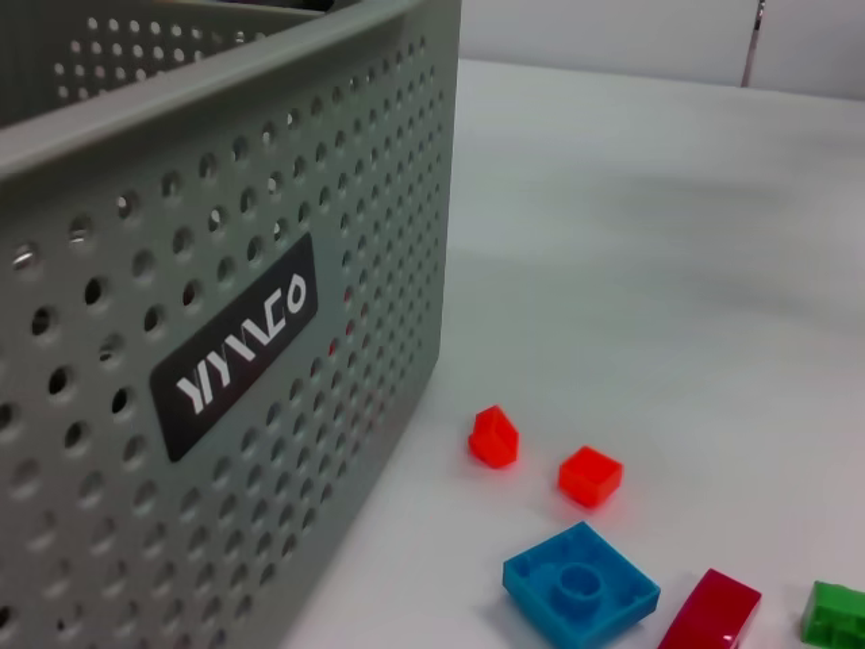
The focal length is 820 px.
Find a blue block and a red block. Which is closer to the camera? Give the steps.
Blue block: pixel (572, 584), depth ~ 24.0 cm
Red block: pixel (493, 440), depth ~ 28.7 cm
Depths: 24.0 < 28.7
Answer: blue block
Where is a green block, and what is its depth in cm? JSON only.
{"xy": [833, 621], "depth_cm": 22.6}
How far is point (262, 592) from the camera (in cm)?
19.9
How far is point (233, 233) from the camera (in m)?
0.156
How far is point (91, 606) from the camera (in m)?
0.141
